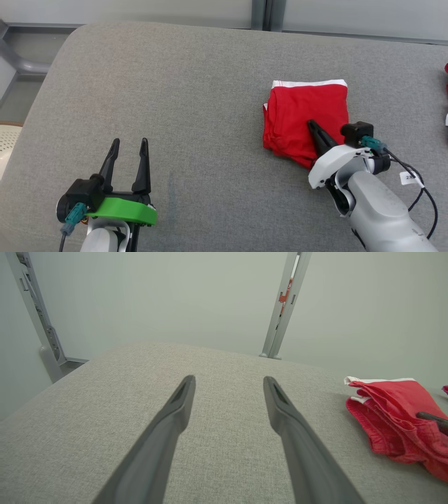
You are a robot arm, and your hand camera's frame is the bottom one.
<question>How far is point (396,311) from me, looking through this camera, in inches?</question>
<answer>25.3</answer>
<question>What distance separates the garment @ (392,409) from point (286,321), in inches?</question>
<answer>21.6</answer>
<question>Is point (228,268) more distant from the camera than 56 inches? Write 1 for yes and 0 for no.</question>
<answer>0</answer>
<question>Check whether point (149,271) lies at a greater depth than point (394,435). Write 1 for yes and 0 for no.</question>
<answer>1</answer>
